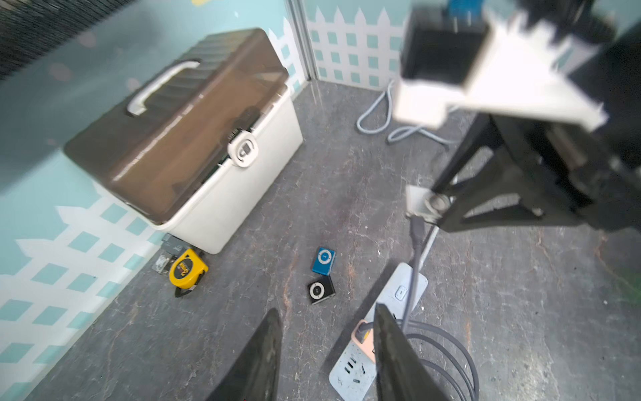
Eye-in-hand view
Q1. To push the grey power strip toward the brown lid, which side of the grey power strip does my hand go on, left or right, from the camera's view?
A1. Right

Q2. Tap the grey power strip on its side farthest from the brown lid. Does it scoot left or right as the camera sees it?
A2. Left

